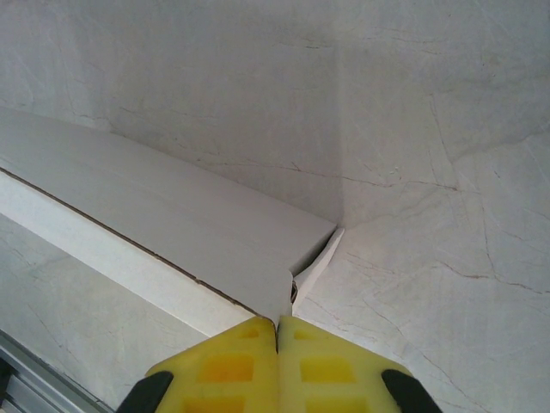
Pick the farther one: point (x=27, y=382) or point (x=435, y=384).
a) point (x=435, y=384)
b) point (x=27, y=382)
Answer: b
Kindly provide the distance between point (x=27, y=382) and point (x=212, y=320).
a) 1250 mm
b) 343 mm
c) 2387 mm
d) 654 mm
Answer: b
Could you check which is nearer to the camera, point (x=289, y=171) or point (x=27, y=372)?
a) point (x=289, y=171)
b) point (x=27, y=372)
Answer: a
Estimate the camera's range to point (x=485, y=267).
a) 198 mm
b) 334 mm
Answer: a
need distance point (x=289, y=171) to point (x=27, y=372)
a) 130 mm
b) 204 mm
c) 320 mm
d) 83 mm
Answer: c
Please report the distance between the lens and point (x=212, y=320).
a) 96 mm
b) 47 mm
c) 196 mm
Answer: a
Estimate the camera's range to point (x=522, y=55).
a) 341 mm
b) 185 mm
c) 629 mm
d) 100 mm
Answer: b
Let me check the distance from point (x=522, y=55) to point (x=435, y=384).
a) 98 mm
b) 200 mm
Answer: b
